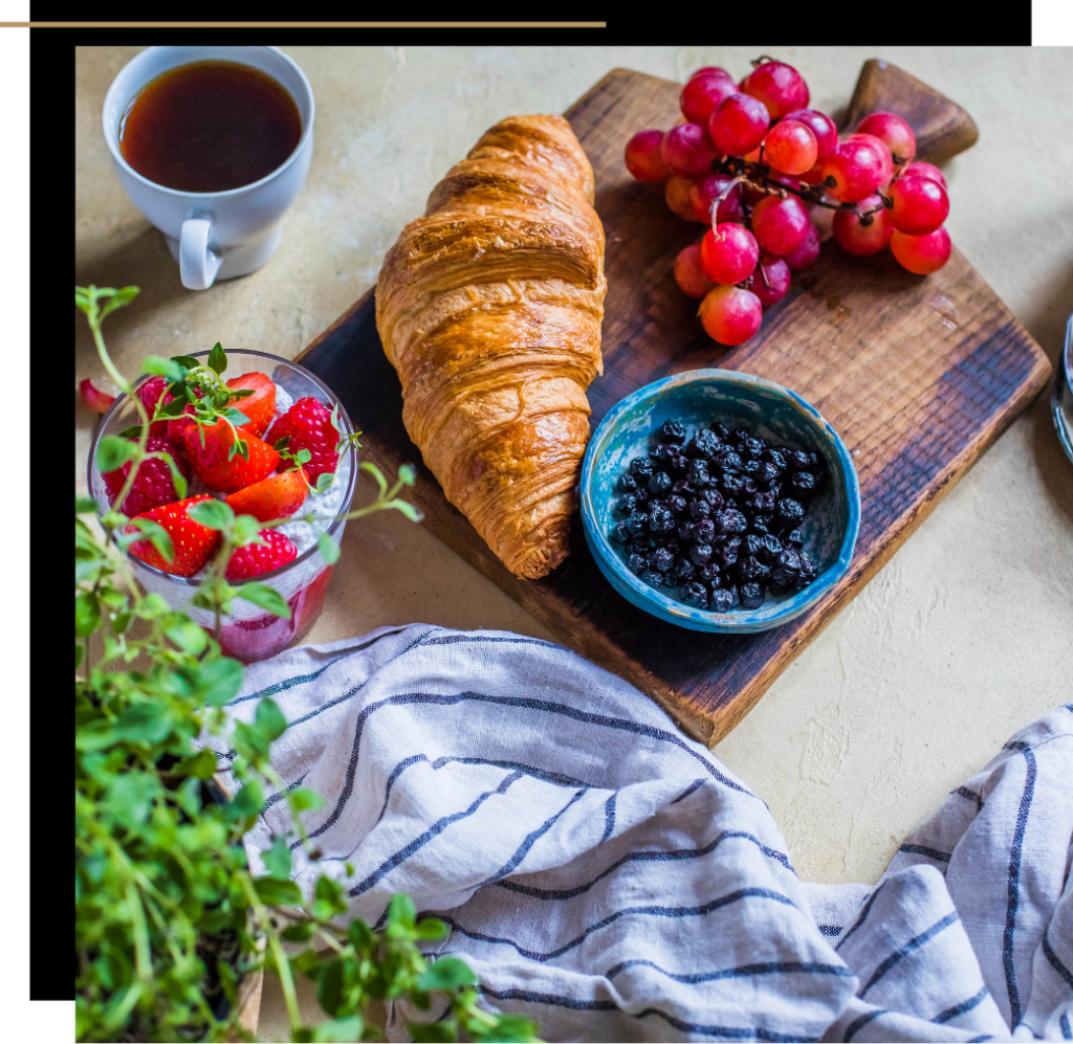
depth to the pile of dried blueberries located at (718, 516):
22 inches
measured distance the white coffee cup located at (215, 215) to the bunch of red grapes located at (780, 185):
9 inches
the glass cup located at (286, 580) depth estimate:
21 inches
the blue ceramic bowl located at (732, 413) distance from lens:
24 inches
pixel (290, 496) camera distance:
21 inches
